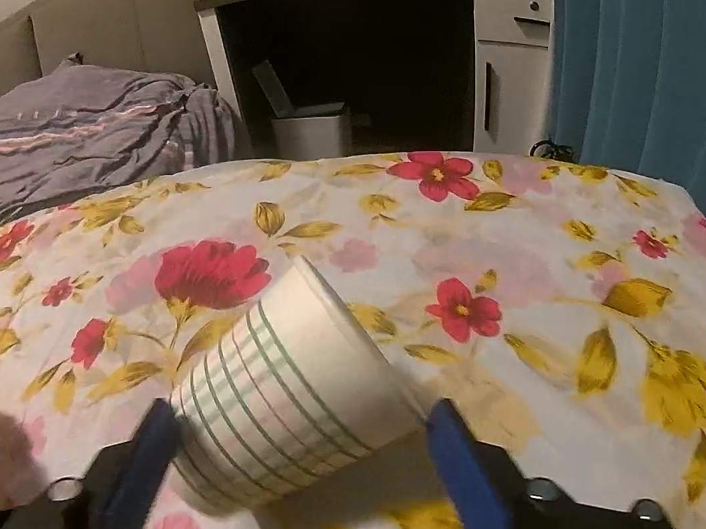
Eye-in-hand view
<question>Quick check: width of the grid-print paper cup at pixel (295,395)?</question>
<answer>2.0 inches.</answer>
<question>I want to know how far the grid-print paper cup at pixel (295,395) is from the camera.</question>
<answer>4.2 inches.</answer>
